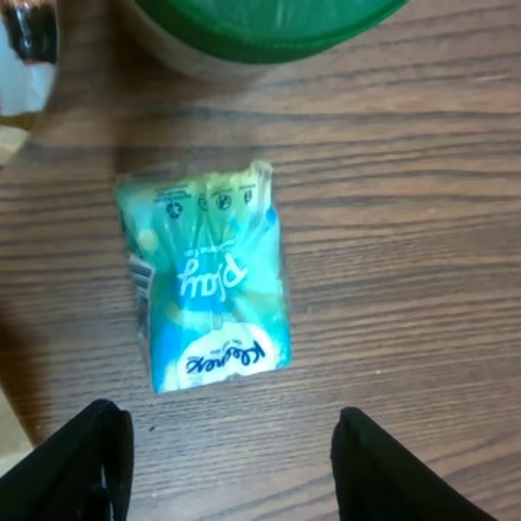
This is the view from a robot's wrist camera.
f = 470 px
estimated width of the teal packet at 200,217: 1.9 inches
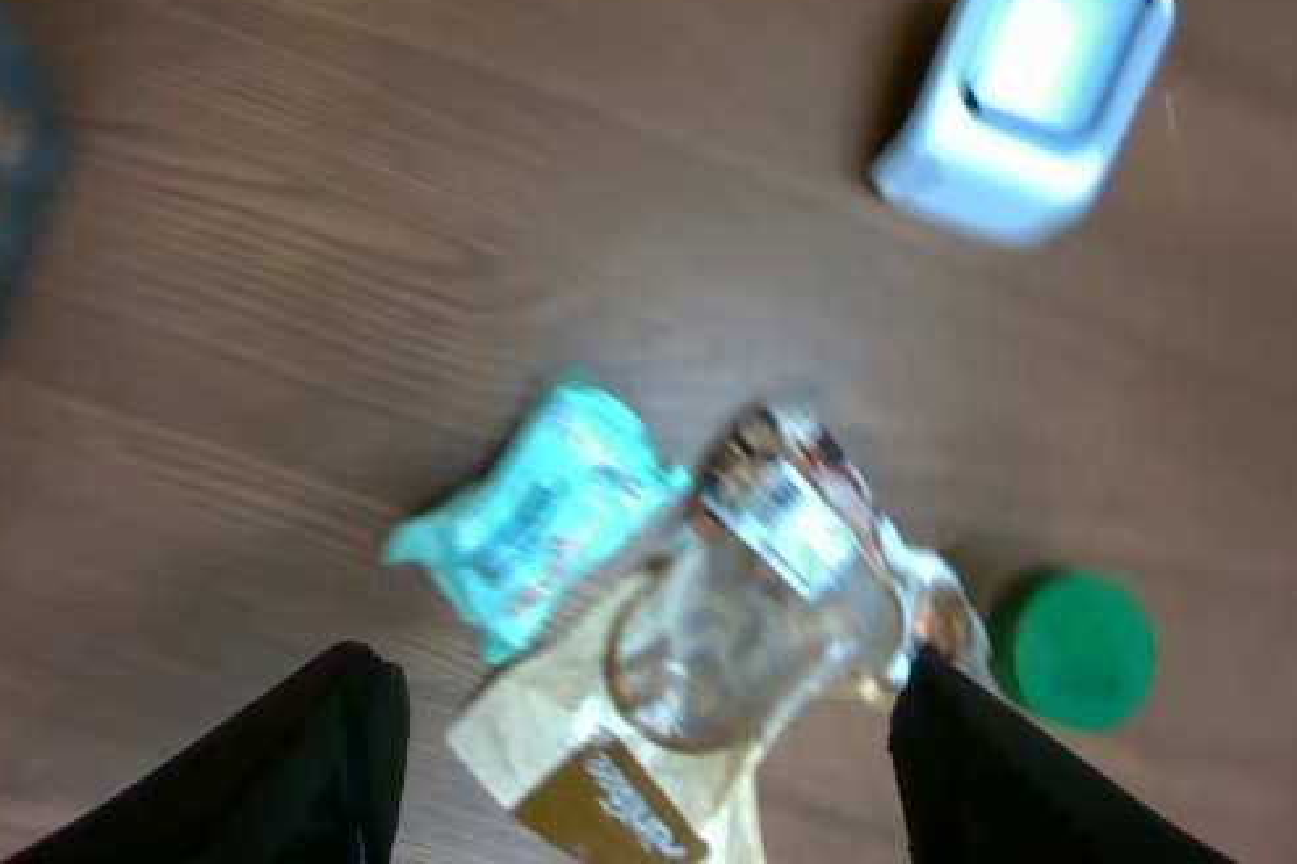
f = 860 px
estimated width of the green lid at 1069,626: 2.7 inches
